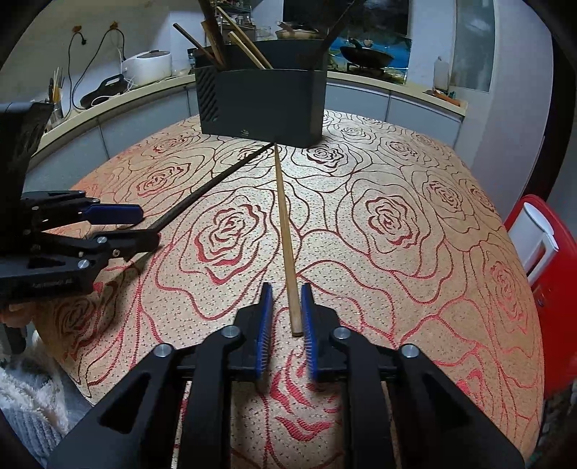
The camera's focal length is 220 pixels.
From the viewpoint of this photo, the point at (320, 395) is 9 cm away.
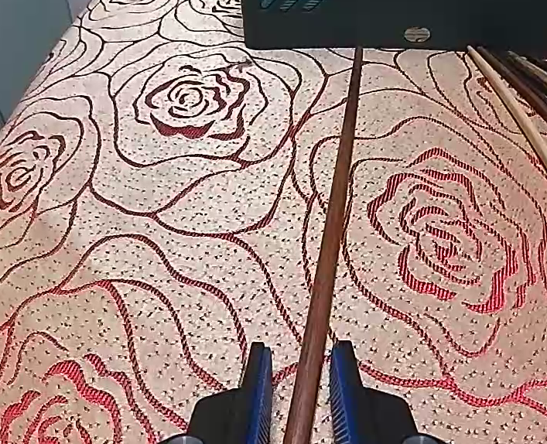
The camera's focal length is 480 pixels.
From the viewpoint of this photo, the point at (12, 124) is 24 cm away.
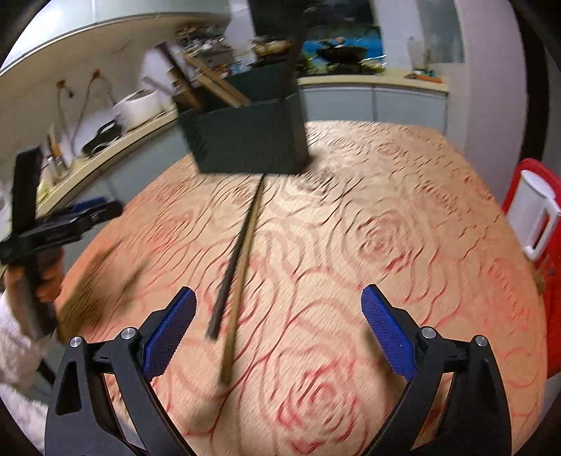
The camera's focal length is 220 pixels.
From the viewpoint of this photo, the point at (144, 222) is 30 cm away.
